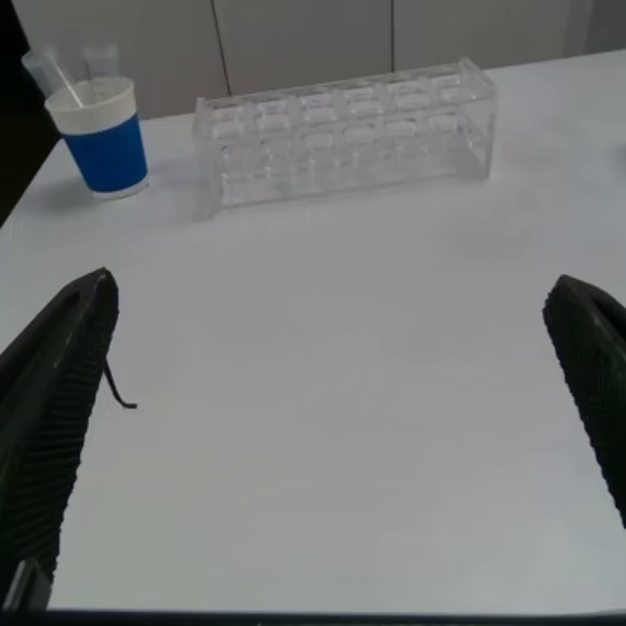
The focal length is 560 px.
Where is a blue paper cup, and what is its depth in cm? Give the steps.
Location: (101, 131)
Endpoints: (86, 83), (112, 196)
Apparent size = √((112 - 86)² + (196 - 83)²) = 116 px
True size ≈ 10.1 cm
Distance from the camera = focal length × true size / apparent size = 560 × 10.1 / 116 = 48.8 cm
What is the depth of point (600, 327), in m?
0.097
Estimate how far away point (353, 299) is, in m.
0.374
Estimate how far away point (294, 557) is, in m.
0.251
